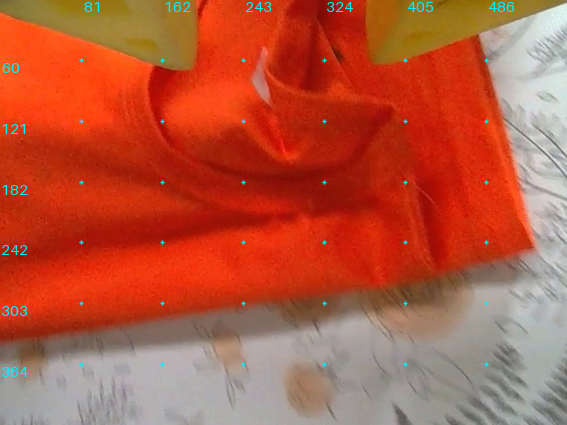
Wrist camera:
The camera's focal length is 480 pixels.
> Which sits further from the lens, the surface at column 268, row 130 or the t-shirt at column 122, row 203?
t-shirt at column 122, row 203
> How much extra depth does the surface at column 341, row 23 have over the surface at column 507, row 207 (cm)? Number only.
3.2
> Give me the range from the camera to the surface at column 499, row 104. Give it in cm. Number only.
17.6
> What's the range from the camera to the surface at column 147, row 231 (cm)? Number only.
20.1
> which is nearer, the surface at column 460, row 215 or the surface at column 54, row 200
surface at column 460, row 215
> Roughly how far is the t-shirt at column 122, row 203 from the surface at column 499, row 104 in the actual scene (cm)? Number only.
15.4
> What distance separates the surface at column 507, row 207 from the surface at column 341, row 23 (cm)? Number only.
9.7
